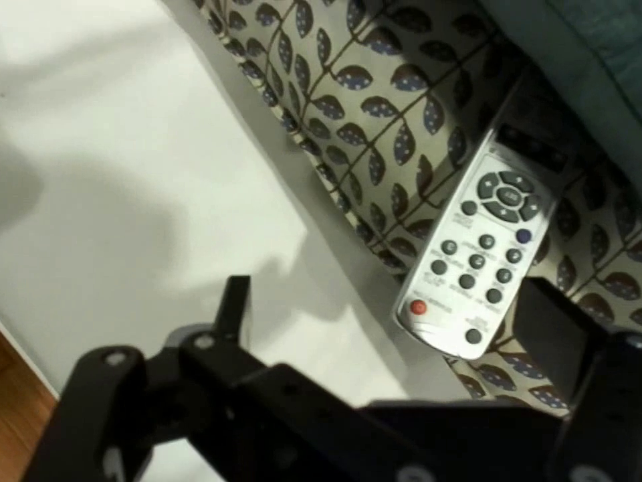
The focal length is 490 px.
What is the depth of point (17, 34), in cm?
35.5
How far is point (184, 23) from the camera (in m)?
0.37
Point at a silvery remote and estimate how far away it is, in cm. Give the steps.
Position in the image: (462, 283)
Endpoints: (453, 193), (542, 238)
Size in the image = √((542 - 453)² + (238 - 193)²) = 100 px
Actual size ≈ 4.6 cm
Depth = focal length · actual size / size in the image = 490 · 4.6 / 100 = 22.5 cm
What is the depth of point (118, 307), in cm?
35.0
